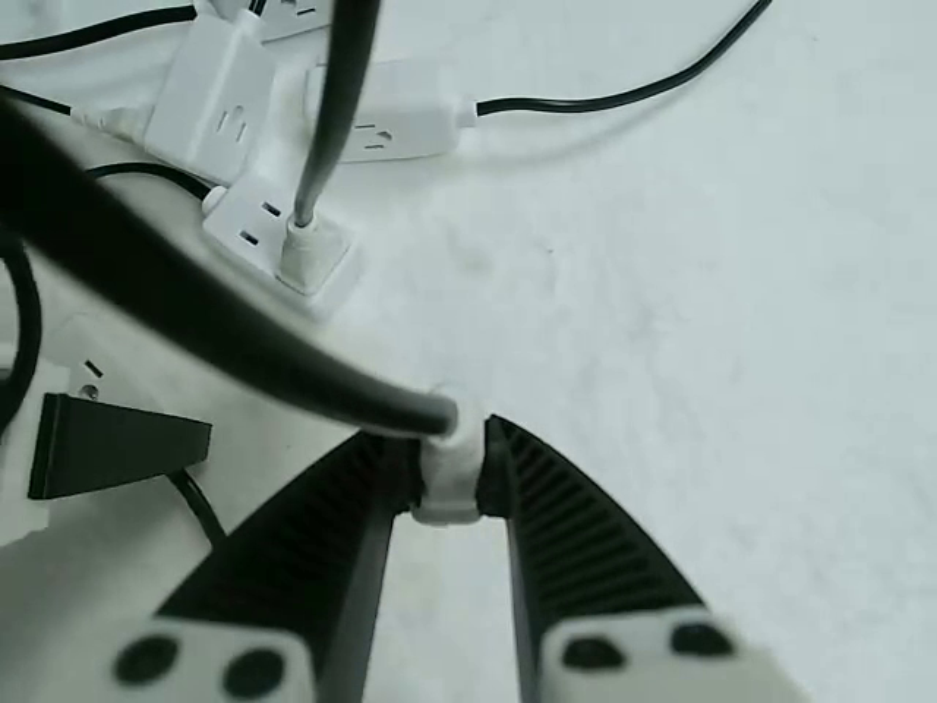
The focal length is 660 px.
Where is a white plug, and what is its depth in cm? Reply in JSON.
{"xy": [442, 481], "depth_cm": 12.2}
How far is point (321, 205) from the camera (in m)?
0.239
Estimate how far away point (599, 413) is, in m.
0.219
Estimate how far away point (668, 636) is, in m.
0.076
